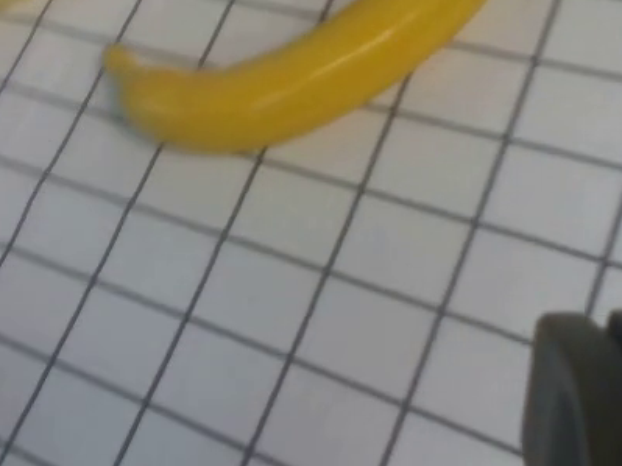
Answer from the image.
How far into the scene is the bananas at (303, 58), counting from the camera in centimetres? The bananas at (303, 58) sits about 39.2 centimeters away.
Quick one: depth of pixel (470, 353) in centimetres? Looks like 36.5 centimeters.
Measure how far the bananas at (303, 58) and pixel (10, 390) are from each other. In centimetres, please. Best guess: 18.9 centimeters.
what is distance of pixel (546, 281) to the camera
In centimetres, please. Roughly 36.9 centimeters from the viewpoint.
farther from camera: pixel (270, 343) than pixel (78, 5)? no
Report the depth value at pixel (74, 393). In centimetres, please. Roughly 39.5 centimeters from the viewpoint.
